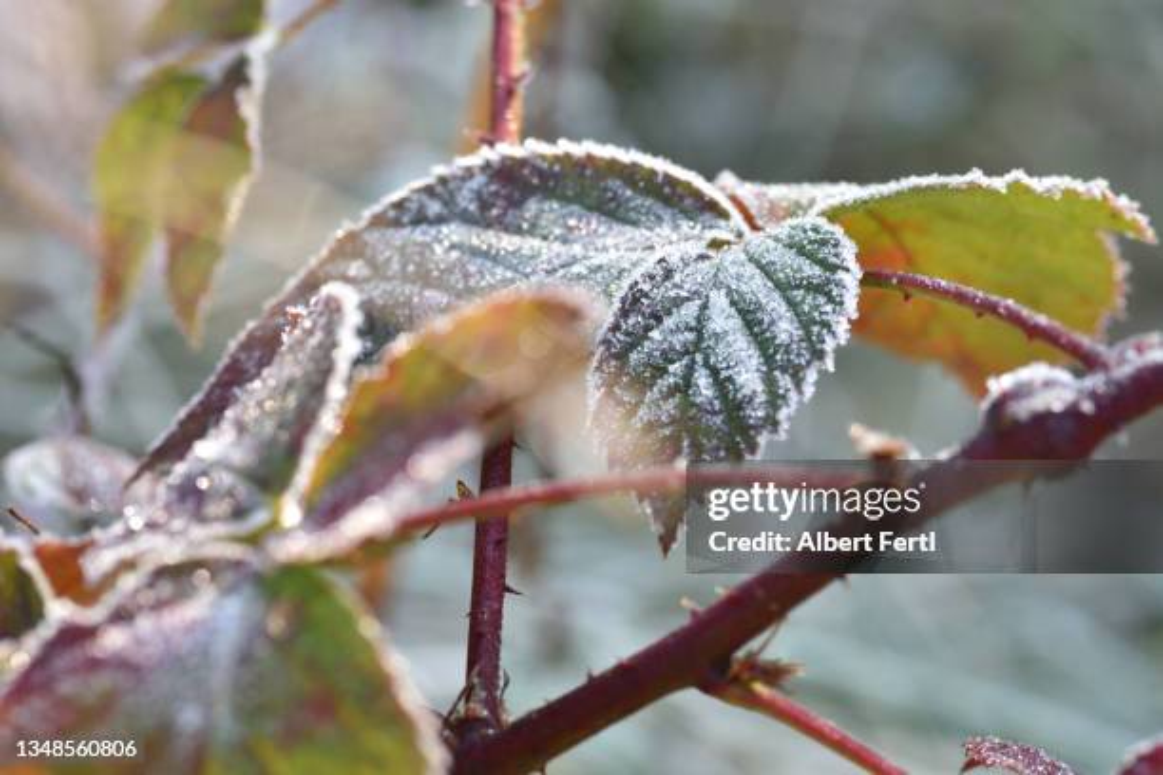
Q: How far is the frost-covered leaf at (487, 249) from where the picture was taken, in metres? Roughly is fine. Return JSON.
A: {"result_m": 0.25}
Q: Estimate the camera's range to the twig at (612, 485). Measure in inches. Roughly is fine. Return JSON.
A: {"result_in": 7}
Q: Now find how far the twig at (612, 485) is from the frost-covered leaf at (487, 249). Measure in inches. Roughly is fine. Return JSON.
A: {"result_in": 3}
